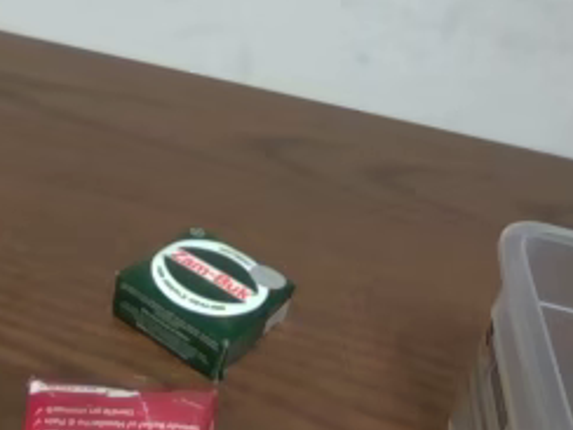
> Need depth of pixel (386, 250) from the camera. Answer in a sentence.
Relative to the camera, pixel (386, 250) sits at a depth of 18.2 inches.
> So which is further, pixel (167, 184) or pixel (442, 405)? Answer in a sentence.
Of pixel (167, 184) and pixel (442, 405), the camera is farther from pixel (167, 184).
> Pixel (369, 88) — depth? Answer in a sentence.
The image puts pixel (369, 88) at a depth of 24.2 inches.
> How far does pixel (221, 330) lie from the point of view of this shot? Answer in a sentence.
From where the picture was taken, pixel (221, 330) is about 13.1 inches away.
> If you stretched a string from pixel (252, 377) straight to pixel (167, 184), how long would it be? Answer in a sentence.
The real-world distance between pixel (252, 377) and pixel (167, 184) is approximately 6.4 inches.
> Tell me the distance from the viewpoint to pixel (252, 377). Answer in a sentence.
The depth of pixel (252, 377) is 13.7 inches.
